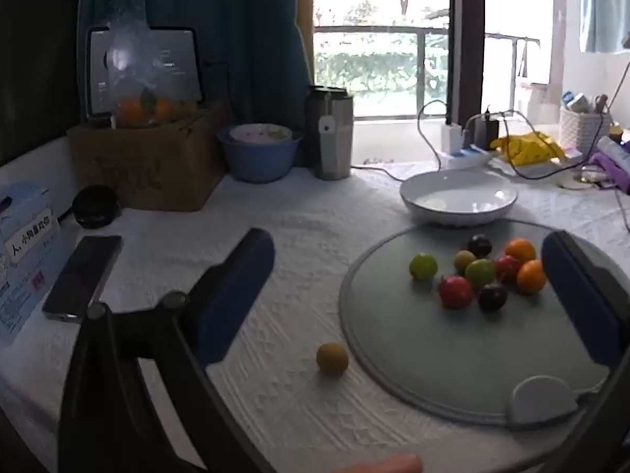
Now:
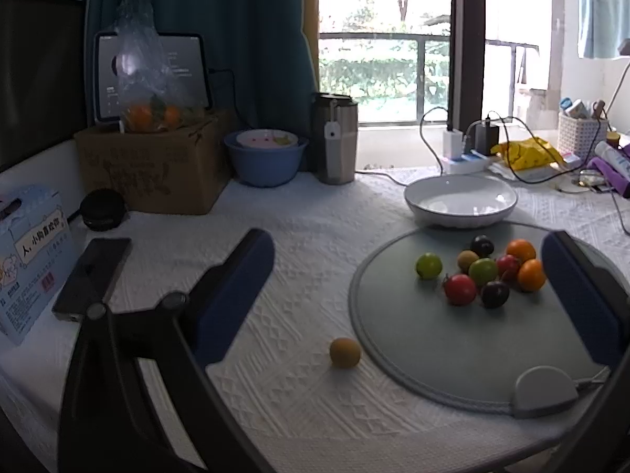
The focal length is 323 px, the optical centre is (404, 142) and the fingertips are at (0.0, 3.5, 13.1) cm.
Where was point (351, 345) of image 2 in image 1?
[339, 350]
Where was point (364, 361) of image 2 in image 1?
[352, 368]
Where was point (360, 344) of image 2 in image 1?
[349, 349]
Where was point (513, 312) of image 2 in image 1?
[511, 316]
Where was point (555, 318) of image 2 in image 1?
[555, 322]
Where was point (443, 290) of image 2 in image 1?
[438, 293]
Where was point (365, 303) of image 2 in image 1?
[356, 305]
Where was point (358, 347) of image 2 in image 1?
[346, 352]
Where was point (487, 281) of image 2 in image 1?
[484, 283]
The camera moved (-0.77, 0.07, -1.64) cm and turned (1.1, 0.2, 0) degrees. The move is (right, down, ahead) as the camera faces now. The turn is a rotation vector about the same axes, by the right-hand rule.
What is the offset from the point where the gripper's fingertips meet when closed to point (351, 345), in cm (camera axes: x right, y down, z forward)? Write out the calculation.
In image 1: (339, 350)
Lens distortion: too large to triangulate
Estimated depth ≈ 21.4 cm
Right of the camera ≈ -4.1 cm
Down from the camera ≈ 15.9 cm
Offset = (right, down, depth) - fingertips = (-4.1, 15.9, 21.4) - (0.0, 3.5, 13.1) = (-4.1, 12.4, 8.3) cm
Is that point where the fingertips would close? no
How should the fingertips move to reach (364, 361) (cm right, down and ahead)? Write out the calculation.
In image 1: (352, 368)
Lens distortion: too large to triangulate
Estimated depth ≈ 21.7 cm
Right of the camera ≈ -3.3 cm
Down from the camera ≈ 17.9 cm
Offset = (right, down, depth) - fingertips = (-3.3, 17.9, 21.7) - (0.0, 3.5, 13.1) = (-3.3, 14.4, 8.6) cm
Is that point where the fingertips would close? no
